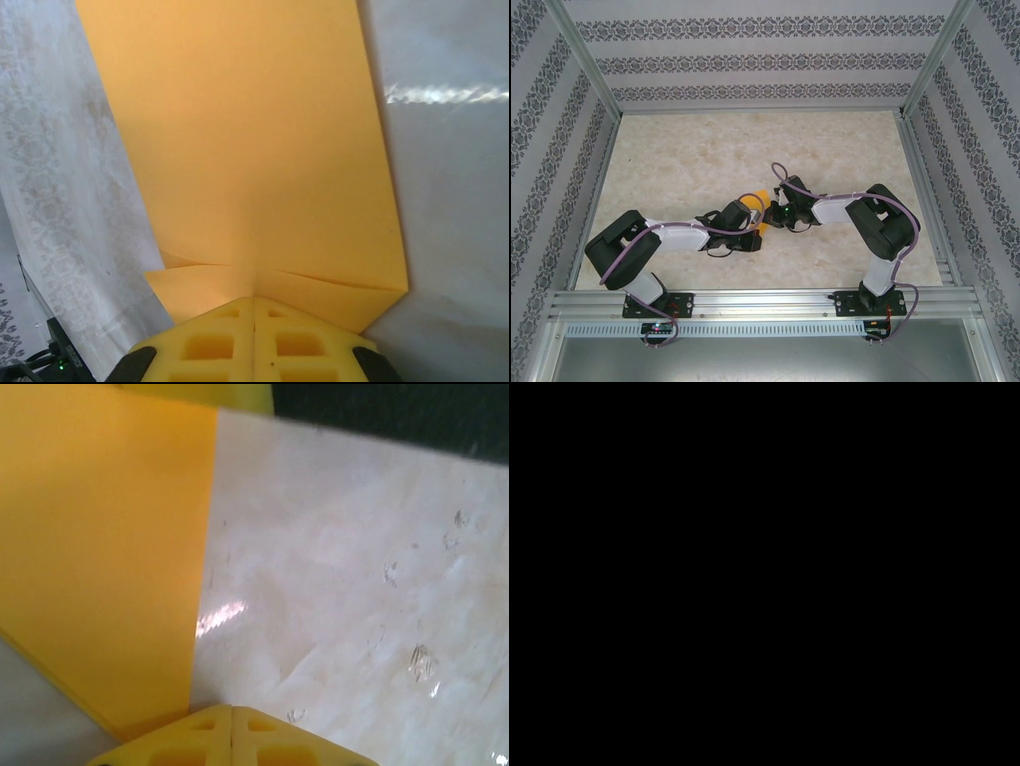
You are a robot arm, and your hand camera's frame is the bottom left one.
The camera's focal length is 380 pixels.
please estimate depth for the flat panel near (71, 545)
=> approx. 2.7 inches
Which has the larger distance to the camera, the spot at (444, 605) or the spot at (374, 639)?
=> the spot at (444, 605)
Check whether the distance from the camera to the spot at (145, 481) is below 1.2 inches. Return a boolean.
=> false
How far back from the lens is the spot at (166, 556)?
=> approx. 3.1 inches
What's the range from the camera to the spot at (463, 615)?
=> approx. 6.4 inches
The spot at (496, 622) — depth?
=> approx. 7.2 inches
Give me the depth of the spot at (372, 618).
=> approx. 4.9 inches
